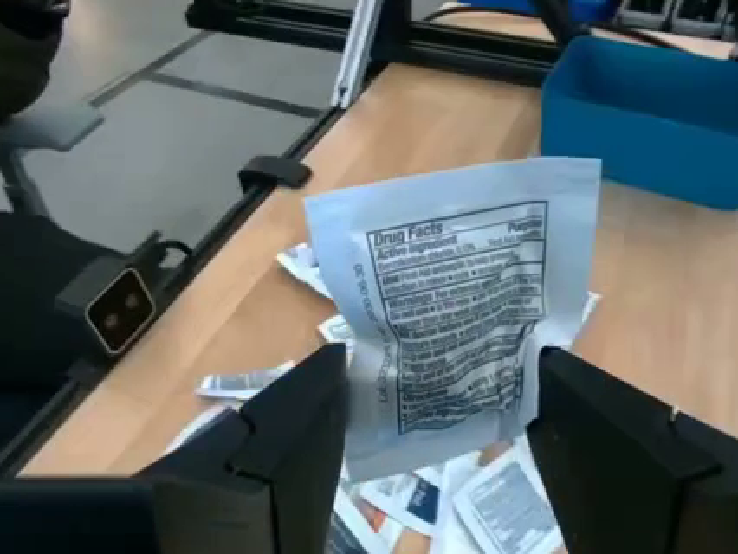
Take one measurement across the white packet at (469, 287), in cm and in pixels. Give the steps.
True size ≈ 5.5 cm
Edge pixels: (450, 172), (495, 440)
Size in the image = √((495 − 450)² + (440 − 172)²) = 272 px
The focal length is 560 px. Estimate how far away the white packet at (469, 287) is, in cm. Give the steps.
Distance from the camera = focal length × true size ÷ size in the image = 560 × 5.5 ÷ 272 = 11.3 cm
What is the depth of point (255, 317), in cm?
38.1
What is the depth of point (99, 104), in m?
2.194
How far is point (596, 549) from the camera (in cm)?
7.5
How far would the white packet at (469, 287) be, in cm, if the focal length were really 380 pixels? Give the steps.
Distance from the camera = focal length × true size ÷ size in the image = 380 × 5.5 ÷ 272 = 7.7 cm
